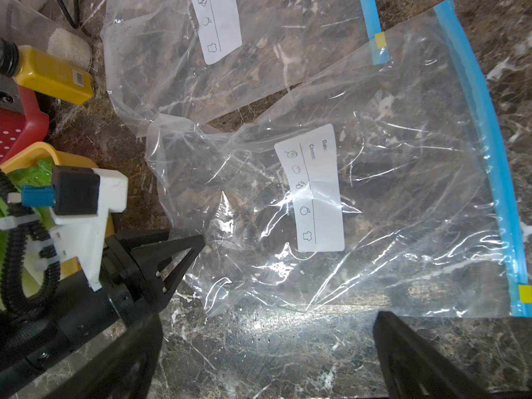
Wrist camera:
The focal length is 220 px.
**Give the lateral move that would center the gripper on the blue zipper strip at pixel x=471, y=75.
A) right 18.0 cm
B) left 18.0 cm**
A

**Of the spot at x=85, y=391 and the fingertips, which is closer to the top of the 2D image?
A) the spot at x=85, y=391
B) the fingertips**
B

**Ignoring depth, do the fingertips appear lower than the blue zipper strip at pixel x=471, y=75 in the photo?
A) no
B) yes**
B

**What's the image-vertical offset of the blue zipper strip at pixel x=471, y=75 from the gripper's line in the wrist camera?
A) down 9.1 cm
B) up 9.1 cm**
B

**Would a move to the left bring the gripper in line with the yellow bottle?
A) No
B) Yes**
B

